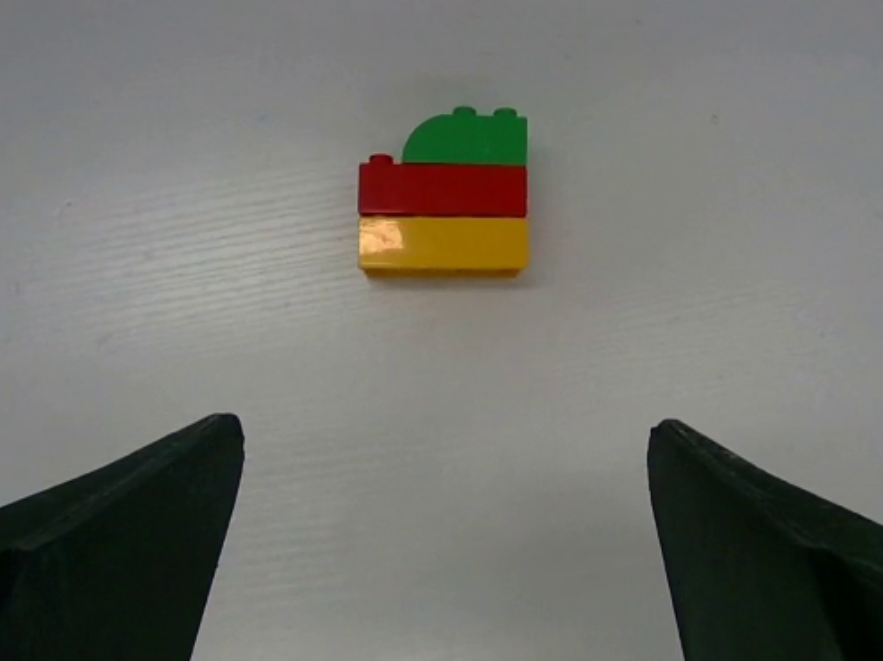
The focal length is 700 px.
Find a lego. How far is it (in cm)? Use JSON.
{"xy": [394, 190], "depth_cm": 26.4}
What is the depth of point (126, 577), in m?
0.100
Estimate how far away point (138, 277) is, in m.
0.288
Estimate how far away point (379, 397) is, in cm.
29.1
